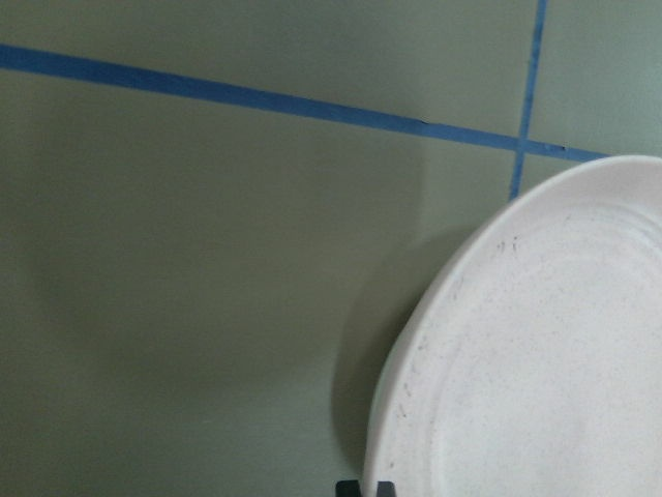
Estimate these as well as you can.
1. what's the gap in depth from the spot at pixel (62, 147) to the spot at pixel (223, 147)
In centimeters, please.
around 3.6 cm
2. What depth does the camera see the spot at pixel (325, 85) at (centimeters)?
around 27.4 cm
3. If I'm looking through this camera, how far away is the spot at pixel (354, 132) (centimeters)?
around 28.9 cm
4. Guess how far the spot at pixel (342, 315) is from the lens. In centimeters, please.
around 30.7 cm
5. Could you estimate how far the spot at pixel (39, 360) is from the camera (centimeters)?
around 22.4 cm
